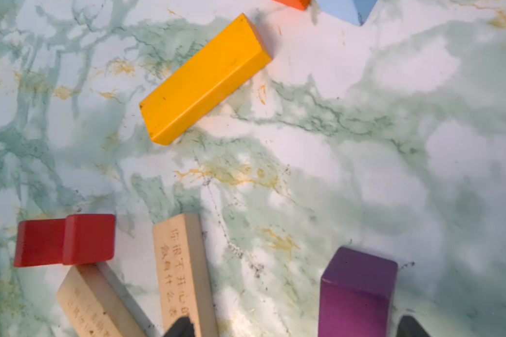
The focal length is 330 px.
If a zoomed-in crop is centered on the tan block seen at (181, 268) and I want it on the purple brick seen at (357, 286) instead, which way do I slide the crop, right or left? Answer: right
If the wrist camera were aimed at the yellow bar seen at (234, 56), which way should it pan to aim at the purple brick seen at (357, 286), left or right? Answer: right
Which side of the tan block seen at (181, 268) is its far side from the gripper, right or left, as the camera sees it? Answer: left
